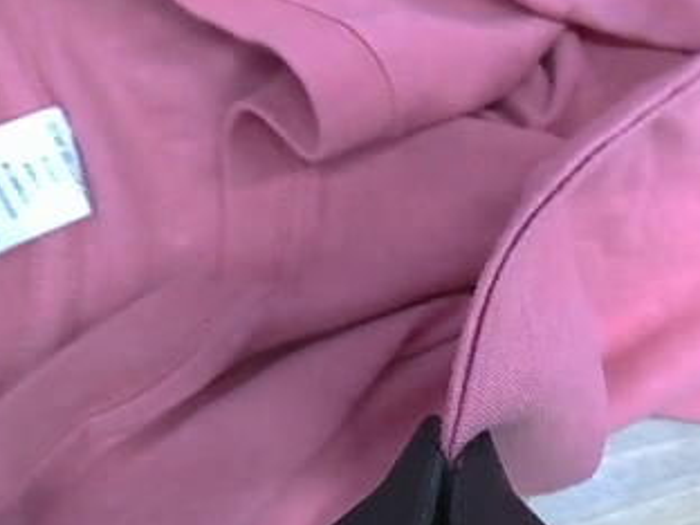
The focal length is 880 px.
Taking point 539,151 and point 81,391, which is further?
point 539,151

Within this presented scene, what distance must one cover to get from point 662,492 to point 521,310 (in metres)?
0.149

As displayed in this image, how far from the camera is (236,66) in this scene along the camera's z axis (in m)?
0.234

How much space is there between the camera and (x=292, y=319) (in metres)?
0.235

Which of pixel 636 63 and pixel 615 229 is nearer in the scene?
pixel 615 229

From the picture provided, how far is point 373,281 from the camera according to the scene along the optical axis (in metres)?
0.239

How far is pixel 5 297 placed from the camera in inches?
8.88

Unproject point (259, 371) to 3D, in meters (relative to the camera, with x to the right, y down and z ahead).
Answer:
(-0.023, 0.029, 0.235)

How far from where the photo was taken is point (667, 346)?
0.232m

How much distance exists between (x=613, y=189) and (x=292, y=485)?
114mm

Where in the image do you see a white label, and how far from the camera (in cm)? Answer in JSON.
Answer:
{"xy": [10, 176], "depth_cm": 22.4}

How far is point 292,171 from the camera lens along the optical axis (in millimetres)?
240

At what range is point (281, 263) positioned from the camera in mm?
239

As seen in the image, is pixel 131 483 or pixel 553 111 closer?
pixel 131 483

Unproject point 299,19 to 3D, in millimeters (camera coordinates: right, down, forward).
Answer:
(-11, -58, 218)

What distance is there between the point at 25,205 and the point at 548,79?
0.465 ft

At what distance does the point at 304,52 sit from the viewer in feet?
0.688
